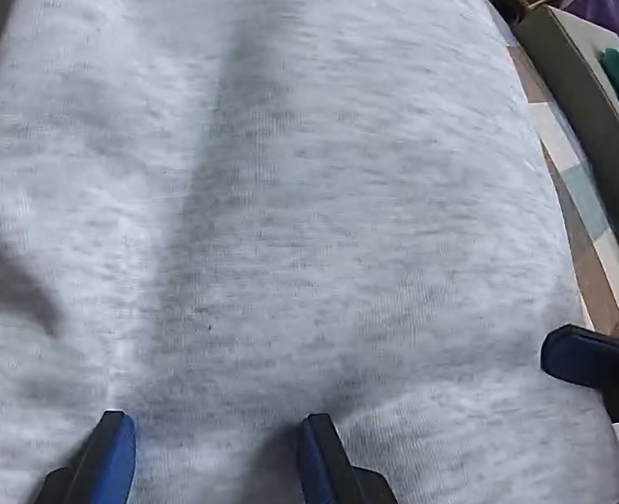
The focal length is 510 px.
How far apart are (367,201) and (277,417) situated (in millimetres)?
59

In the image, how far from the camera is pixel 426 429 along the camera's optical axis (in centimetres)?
12.4

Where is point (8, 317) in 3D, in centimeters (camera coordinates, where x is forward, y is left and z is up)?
(9.9, 6.7, -1.4)

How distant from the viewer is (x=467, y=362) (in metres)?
0.13

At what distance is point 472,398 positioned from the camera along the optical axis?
0.13 metres

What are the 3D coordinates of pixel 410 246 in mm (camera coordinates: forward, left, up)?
(133, -27, 2)

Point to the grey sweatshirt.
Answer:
[214, 139]

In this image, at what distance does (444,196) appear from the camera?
0.457ft

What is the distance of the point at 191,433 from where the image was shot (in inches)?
4.43

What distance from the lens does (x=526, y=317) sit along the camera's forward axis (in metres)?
0.14

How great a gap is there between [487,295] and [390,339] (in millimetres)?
33

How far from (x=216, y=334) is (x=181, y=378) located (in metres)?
0.01

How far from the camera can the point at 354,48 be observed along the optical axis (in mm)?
142

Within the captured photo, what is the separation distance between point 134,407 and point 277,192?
0.06 m

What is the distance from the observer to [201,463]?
112 mm

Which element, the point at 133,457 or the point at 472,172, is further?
the point at 472,172
